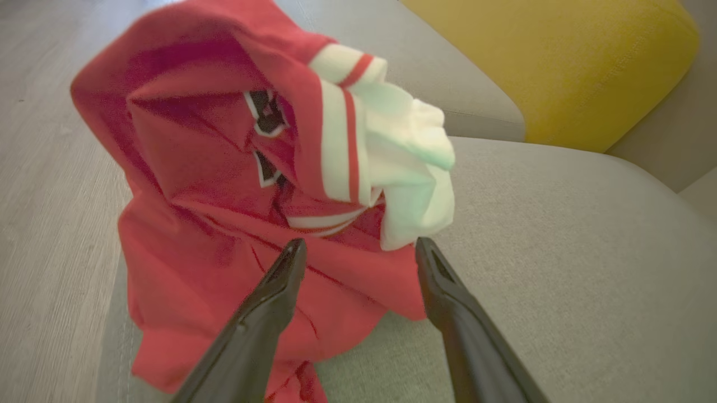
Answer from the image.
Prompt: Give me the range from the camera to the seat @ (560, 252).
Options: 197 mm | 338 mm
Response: 338 mm

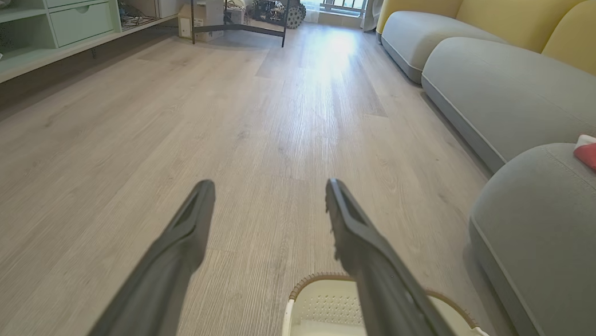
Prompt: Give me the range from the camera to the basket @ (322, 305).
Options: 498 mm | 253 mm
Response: 498 mm

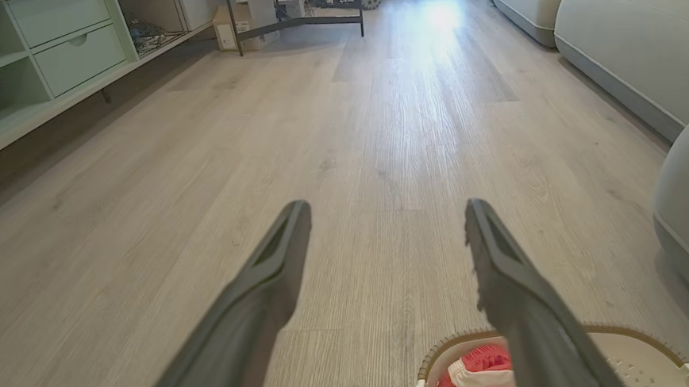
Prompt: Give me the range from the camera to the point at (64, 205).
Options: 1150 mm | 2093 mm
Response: 1150 mm

